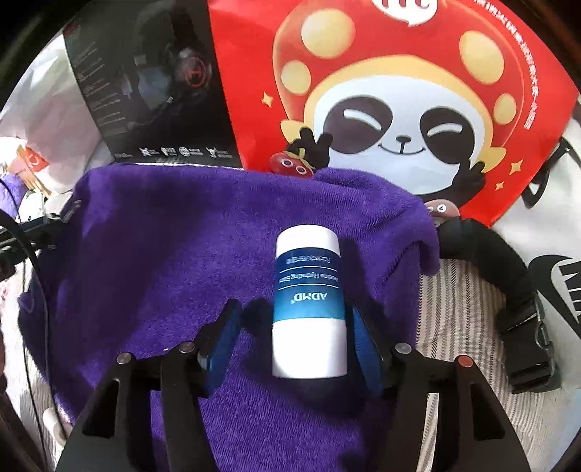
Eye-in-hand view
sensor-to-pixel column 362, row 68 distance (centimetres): 8
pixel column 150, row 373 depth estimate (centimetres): 6
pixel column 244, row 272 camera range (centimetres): 14
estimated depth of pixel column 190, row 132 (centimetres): 17
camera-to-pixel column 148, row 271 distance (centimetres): 14
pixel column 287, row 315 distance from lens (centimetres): 10
